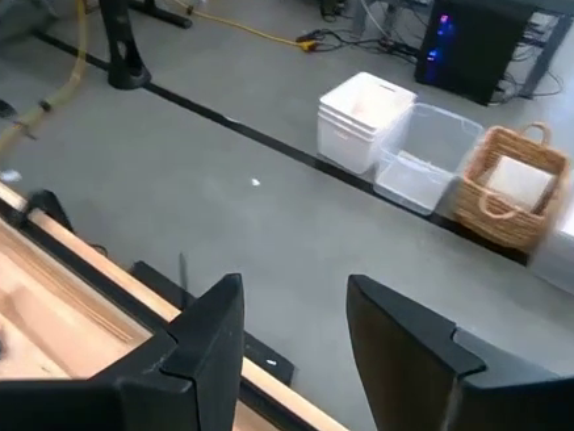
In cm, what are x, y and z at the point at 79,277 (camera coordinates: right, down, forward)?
(-28.6, 8.6, 57.1)

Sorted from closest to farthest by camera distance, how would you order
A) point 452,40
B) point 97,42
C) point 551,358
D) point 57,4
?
point 551,358
point 452,40
point 97,42
point 57,4

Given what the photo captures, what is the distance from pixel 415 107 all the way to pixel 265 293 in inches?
44.45

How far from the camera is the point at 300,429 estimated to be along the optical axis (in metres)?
0.46

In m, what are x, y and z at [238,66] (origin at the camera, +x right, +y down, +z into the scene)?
(-0.306, -0.932, 2.663)

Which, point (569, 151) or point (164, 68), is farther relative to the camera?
point (164, 68)

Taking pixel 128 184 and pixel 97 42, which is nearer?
pixel 128 184

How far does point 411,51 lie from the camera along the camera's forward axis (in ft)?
9.40

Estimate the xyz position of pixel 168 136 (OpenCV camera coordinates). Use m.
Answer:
(-0.603, -0.404, 2.146)

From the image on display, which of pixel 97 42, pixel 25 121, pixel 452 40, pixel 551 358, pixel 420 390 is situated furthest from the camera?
pixel 97 42

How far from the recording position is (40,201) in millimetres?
627

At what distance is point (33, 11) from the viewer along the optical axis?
3012mm

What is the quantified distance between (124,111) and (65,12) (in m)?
1.41

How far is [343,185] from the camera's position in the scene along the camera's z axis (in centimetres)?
199.8

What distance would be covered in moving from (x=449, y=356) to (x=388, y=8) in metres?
3.40

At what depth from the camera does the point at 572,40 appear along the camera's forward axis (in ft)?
10.29

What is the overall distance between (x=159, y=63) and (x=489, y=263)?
2.15 meters

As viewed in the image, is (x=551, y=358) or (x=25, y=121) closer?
(x=551, y=358)

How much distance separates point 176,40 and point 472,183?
84.74 inches

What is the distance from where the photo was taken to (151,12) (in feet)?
10.13

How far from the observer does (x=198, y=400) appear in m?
0.06

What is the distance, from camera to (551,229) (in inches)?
63.26

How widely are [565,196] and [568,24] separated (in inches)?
47.61
